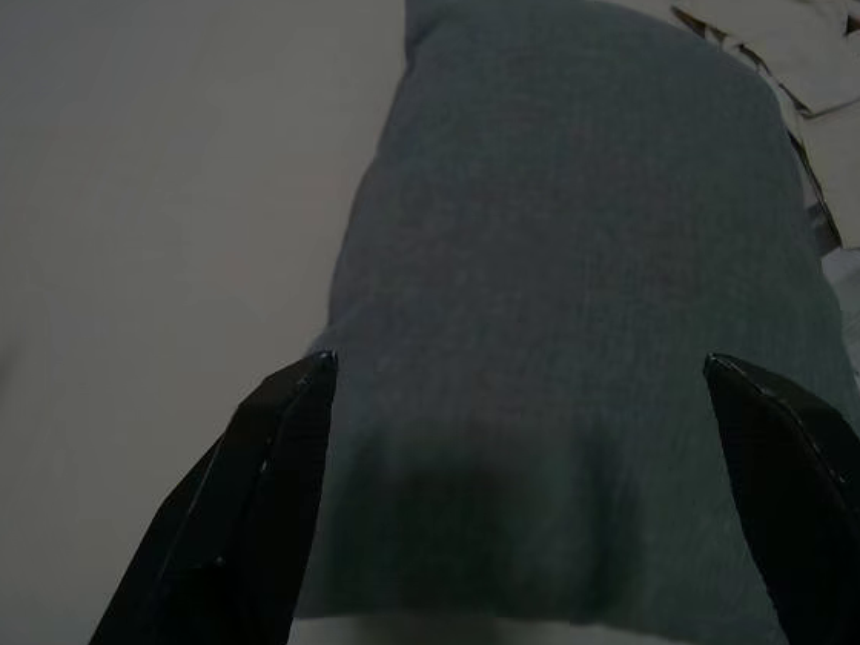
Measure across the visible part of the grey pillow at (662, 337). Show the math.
Real size ≈ 21.7 cm
Edges: (327, 313), (844, 351)
Size in pixels = √((844 − 327)² + (351 − 313)²) = 518 px
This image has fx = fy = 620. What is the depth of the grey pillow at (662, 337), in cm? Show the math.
Distance from the camera = focal length × real size / size in pixels = 620 × 21.7 / 518 = 26.0 cm
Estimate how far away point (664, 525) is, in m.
0.207
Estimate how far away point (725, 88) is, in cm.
35.2
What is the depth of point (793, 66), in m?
0.512
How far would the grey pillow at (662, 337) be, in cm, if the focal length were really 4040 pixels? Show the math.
Distance from the camera = focal length × real size / size in pixels = 4040 × 21.7 / 518 = 169.2 cm
